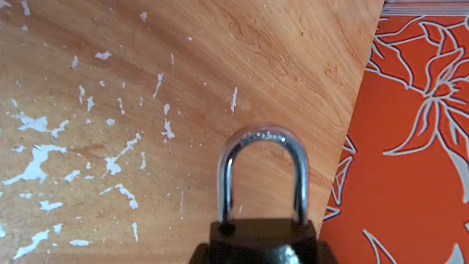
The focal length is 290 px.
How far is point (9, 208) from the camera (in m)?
0.192
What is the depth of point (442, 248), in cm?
55.3
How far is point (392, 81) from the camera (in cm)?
71.8
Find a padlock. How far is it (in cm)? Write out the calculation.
Pixel: (262, 251)
Endpoints: (210, 228), (314, 229)
Size in the image = √((314 - 210)² + (229 - 228)²) = 104 px
Real size ≈ 3.2 cm
Depth = focal length · real size / size in the image = 290 · 3.2 / 104 = 8.9 cm
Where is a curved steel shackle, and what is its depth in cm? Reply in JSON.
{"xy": [233, 146], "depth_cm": 9.3}
